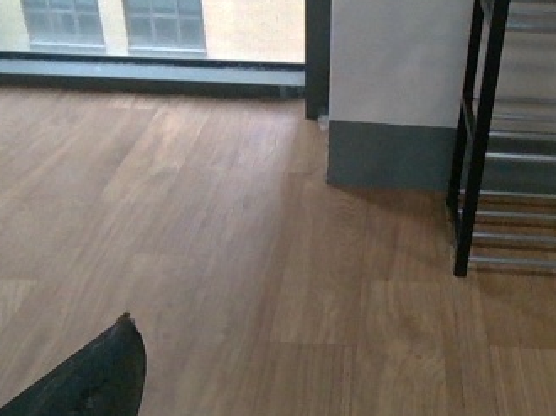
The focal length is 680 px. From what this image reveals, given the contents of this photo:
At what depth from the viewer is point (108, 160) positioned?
124.4cm

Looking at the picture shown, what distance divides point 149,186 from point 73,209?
126mm

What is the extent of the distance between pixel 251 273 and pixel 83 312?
218mm

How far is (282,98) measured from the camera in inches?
56.99

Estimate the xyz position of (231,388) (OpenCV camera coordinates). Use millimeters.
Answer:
(-50, 200, 756)

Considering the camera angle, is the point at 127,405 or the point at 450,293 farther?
the point at 450,293

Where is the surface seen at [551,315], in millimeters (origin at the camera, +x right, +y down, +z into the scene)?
(344, 136, 814)

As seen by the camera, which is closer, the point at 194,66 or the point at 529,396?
the point at 529,396

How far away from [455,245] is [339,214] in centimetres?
19.0

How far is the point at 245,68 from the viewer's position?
1.52 m

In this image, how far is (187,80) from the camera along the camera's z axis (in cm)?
147.9

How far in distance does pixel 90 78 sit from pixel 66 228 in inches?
21.82

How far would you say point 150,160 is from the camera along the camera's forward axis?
1235 millimetres

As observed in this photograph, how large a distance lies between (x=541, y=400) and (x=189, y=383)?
15.36 inches

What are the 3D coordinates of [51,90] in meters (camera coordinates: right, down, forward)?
(-0.494, -0.260, 1.536)

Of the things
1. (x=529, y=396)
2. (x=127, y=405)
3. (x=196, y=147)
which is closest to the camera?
(x=127, y=405)

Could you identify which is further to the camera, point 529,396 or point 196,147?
point 196,147

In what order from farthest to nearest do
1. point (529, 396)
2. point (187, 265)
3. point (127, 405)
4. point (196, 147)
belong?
1. point (196, 147)
2. point (187, 265)
3. point (529, 396)
4. point (127, 405)

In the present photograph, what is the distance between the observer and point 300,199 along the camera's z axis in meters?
1.08

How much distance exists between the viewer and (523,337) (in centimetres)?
78.6

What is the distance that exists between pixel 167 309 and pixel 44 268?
21.0 centimetres

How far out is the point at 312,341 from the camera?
80.9 centimetres

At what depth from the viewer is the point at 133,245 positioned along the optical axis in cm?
100.4
